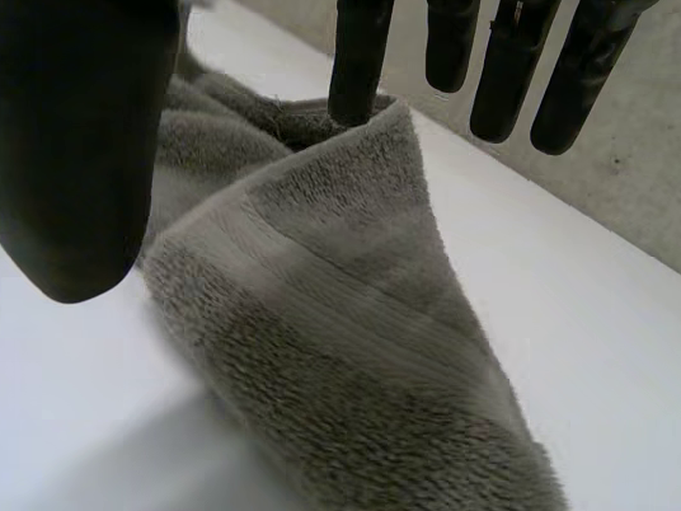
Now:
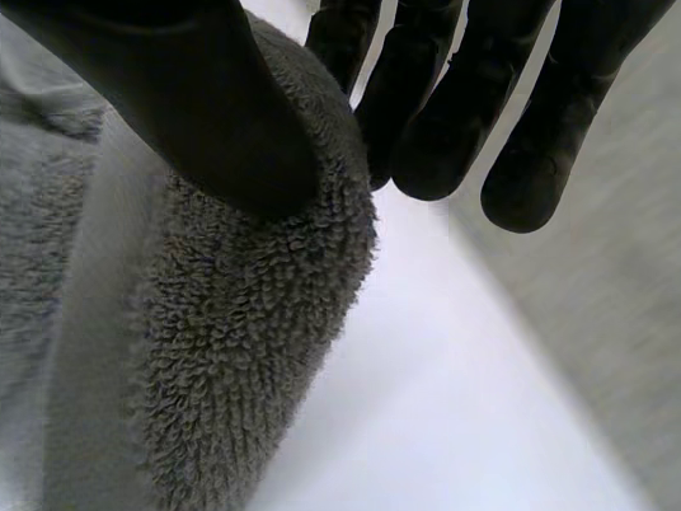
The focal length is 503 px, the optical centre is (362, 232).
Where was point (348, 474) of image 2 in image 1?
[642, 428]
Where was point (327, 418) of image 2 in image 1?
[591, 381]
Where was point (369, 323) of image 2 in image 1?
[560, 286]
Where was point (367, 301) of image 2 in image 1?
[545, 267]
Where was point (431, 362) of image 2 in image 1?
[627, 307]
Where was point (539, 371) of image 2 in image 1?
out of view
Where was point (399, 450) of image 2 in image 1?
[662, 393]
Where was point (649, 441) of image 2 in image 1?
out of view
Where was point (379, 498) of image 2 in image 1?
out of view
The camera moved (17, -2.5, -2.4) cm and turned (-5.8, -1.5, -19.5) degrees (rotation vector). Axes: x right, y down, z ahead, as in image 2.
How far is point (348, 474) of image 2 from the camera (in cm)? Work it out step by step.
In image 1: (642, 428)
Lens distortion: small
Without the rotation = (642, 428) rotated by (5.8, 1.5, 19.5) degrees = (576, 455)
Parallax in x = 576 - 348 = 228 px
Pixels from centre = 576 - 362 = 214 px
Depth = (focal length × move right - pixels from centre × move ahead) / parallax = (503 × 17 - 214 × (-2.4)) / 228 = (8551 - (-513.6)) / 228 = 9064.6 / 228 = 39.8 cm
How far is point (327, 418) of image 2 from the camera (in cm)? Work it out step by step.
In image 1: (591, 381)
Lens distortion: small
Without the rotation = (591, 381) rotated by (5.8, 1.5, 19.5) degrees = (546, 397)
Parallax in x = 546 - 327 = 219 px
Pixels from centre = 546 - 362 = 184 px
Depth = (focal length × move right - pixels from centre × move ahead) / parallax = (503 × 17 - 184 × (-2.4)) / 219 = (8551 - (-441.6)) / 219 = 8992.6 / 219 = 41.1 cm
